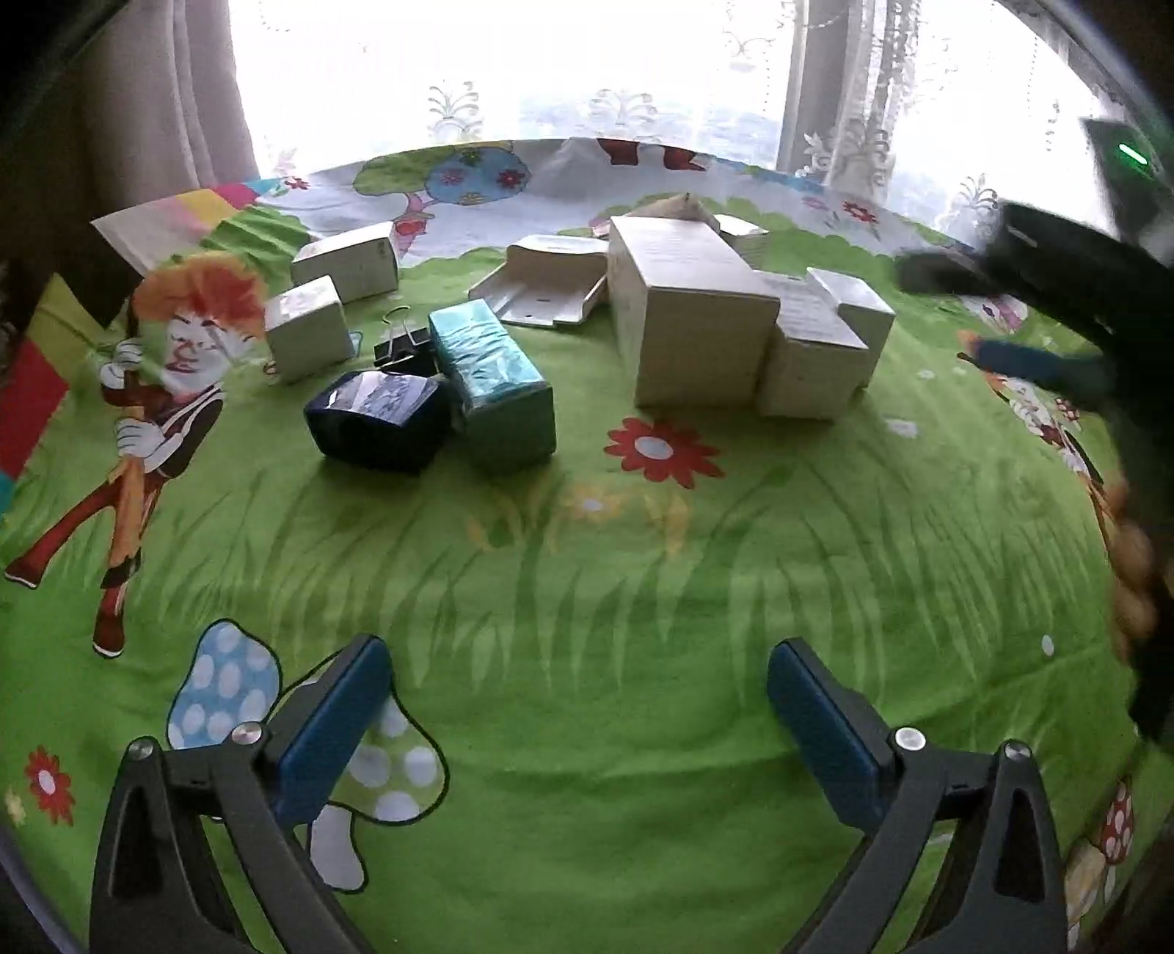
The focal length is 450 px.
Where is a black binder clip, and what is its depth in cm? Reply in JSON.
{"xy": [400, 346], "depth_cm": 17.2}
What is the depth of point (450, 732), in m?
0.101
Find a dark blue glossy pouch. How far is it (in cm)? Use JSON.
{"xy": [378, 419], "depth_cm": 13.7}
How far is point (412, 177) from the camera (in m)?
0.339
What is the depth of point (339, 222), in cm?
30.6
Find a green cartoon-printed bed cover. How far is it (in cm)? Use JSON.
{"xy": [588, 588], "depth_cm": 12.7}
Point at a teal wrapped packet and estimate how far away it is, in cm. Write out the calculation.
Position in the image: (496, 386)
Edge pixels: (455, 397), (541, 374)
Size in the image = √((541 - 455)² + (397 - 374)²) = 89 px
Real size ≈ 2.8 cm
Depth = focal length × real size / size in the image = 450 × 2.8 / 89 = 14.2 cm
